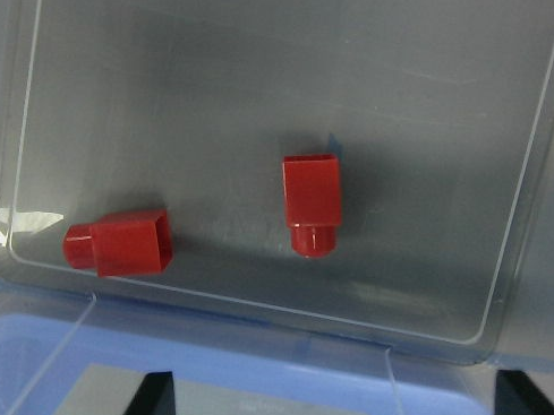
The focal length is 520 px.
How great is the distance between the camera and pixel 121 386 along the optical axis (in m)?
0.350

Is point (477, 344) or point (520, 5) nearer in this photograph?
point (520, 5)

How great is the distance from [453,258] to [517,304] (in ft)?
0.174

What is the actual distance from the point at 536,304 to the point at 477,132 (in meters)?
0.120

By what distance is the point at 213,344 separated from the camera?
31.7 centimetres

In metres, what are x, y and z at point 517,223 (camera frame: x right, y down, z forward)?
(0.152, 0.010, 0.326)

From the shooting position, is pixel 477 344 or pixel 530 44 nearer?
pixel 530 44

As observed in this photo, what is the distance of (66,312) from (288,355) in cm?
13.5

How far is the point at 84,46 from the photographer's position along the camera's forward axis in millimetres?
309

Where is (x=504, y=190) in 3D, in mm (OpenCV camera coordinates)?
(142, -11, 322)

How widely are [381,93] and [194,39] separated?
0.116 m

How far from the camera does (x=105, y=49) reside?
0.309 metres

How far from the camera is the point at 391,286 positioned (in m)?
0.334

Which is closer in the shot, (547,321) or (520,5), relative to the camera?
(520,5)

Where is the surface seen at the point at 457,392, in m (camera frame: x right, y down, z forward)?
(0.109, 0.112, 0.317)

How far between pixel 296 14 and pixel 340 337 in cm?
20.3

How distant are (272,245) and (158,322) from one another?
0.084m

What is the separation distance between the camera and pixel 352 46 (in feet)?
1.006

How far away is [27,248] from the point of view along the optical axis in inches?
13.09

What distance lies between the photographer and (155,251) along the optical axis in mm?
297

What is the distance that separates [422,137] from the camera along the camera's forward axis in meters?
0.316
